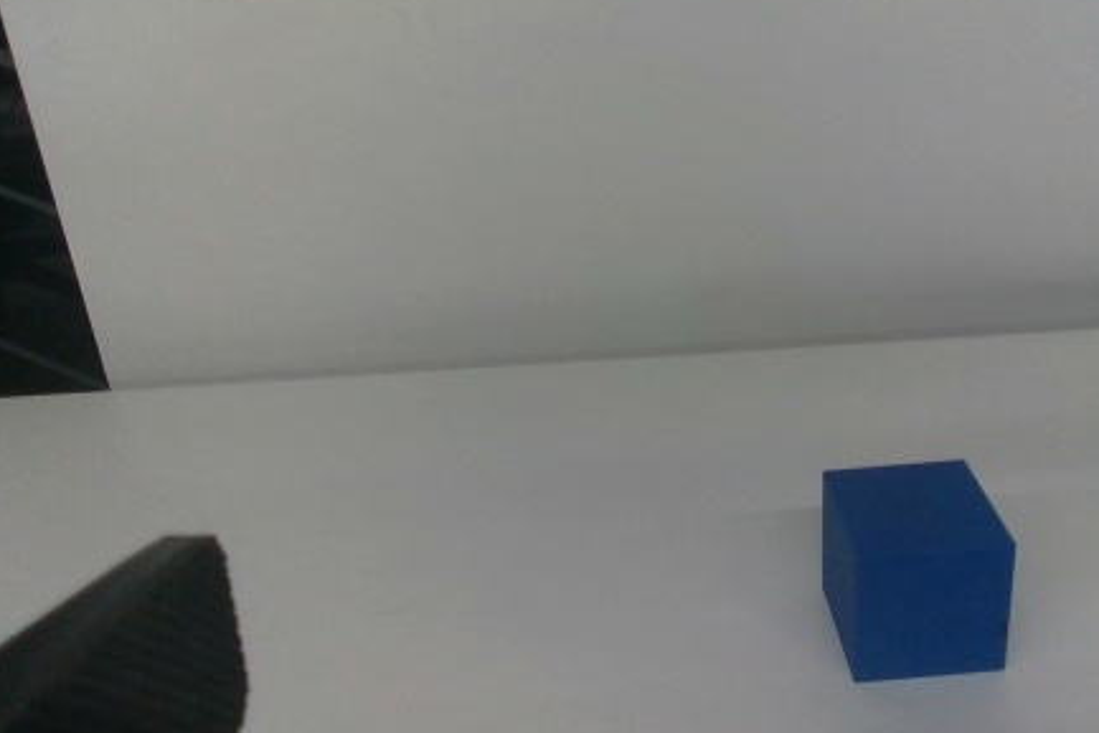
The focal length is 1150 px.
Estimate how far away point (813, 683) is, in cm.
37.8
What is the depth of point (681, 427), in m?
0.53
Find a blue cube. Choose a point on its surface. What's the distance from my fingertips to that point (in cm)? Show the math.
Where the fingertips would meet: pixel (688, 598), depth ~ 11.9 cm
Blue cube: pixel (917, 566), depth ~ 35.6 cm
Ahead = object depth - fingertip depth = 35.6 - 11.9 = 23.7 cm
Right of the fingertips ~ 7.8 cm
Down from the fingertips ~ 4.7 cm
Total distance = sqrt(ahead**2 + right**2 + down**2) = sqrt(23.7**2 + 7.8**2 + 4.7**2) = 25.4 cm
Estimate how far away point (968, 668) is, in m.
0.37
